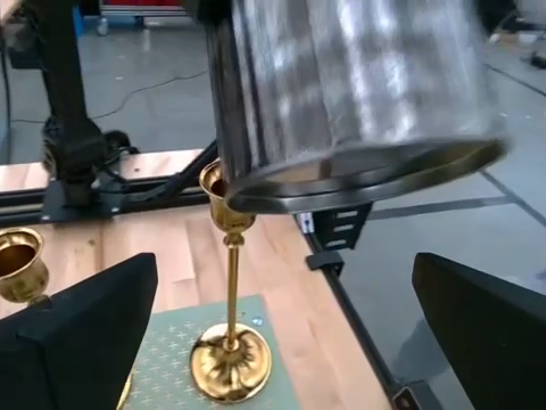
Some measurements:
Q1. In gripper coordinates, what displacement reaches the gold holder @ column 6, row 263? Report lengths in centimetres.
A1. left: 13 cm; down: 3 cm; forward: 6 cm

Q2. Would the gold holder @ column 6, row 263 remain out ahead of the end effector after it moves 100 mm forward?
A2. nope

